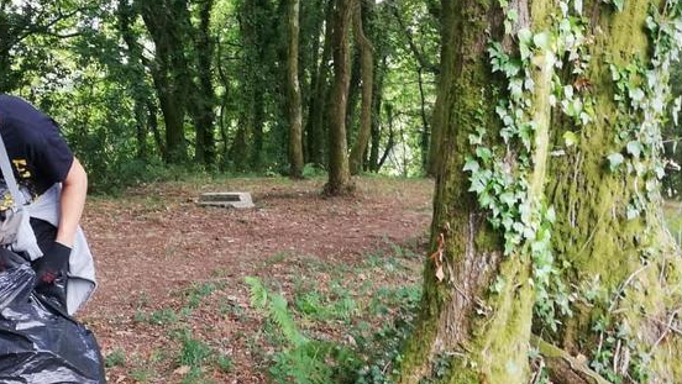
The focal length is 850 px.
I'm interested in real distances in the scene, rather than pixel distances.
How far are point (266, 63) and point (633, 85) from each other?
16655 mm

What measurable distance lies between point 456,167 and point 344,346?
1.53m

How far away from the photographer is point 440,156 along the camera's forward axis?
13.4 feet

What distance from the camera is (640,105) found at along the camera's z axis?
4659 millimetres

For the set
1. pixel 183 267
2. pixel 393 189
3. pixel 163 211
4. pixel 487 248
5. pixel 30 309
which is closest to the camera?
pixel 30 309

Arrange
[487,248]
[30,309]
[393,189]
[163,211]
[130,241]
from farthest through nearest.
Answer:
[393,189]
[163,211]
[130,241]
[487,248]
[30,309]

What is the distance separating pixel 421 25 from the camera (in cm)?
2176

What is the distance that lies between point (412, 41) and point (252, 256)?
45.4ft

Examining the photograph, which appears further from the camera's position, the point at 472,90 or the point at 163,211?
the point at 163,211

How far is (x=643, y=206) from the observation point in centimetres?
470

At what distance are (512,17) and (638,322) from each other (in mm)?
1779

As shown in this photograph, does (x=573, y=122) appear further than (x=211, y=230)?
No

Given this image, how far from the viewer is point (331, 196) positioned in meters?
12.7

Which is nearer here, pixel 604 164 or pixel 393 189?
pixel 604 164

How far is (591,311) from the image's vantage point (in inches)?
179

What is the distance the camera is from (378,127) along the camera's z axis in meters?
28.6

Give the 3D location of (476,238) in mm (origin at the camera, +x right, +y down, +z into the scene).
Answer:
(619, 222, 4001)

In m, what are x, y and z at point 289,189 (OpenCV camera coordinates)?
(-0.85, -0.03, 13.73)

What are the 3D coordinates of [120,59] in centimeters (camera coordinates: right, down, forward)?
(-397, -237, 1503)

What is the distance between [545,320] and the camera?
4.52 meters

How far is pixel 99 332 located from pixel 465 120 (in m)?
3.15

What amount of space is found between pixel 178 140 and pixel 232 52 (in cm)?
297

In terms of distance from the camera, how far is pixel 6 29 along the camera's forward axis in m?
15.8
